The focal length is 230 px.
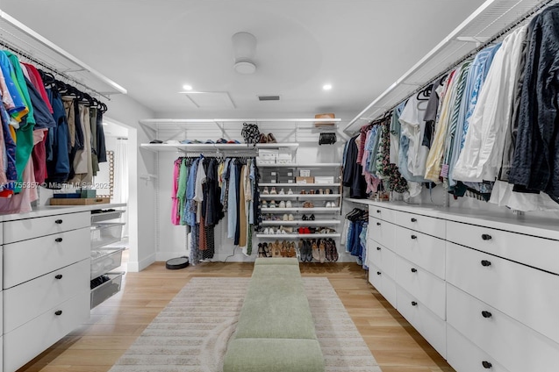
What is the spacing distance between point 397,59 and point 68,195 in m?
3.49

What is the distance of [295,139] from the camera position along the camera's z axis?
3.81 meters

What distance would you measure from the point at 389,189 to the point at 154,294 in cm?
292

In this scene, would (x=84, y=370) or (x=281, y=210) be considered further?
(x=281, y=210)

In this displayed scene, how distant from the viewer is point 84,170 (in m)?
1.98

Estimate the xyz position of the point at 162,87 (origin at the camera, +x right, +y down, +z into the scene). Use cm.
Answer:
(-150, -127, 296)

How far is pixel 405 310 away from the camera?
77.0 inches

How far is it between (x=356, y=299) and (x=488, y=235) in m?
1.68

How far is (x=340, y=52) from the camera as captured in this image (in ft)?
7.13

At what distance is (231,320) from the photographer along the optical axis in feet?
6.99

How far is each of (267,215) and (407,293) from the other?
216 cm

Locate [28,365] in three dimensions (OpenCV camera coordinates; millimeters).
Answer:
(-1779, 1272, 1636)

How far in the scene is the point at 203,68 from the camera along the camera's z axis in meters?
2.48

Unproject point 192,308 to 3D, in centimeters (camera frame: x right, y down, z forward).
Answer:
(-89, 125, 236)

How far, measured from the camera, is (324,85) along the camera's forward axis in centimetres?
289

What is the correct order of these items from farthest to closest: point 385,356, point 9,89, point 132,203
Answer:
1. point 132,203
2. point 385,356
3. point 9,89

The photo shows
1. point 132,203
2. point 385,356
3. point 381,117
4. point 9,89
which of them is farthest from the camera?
point 132,203

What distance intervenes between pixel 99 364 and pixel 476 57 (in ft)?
10.2

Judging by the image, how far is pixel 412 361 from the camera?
1644 millimetres

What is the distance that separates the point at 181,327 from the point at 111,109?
2740mm

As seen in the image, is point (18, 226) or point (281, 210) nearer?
point (18, 226)

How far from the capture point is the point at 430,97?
1.66m

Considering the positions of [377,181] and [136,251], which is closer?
[377,181]
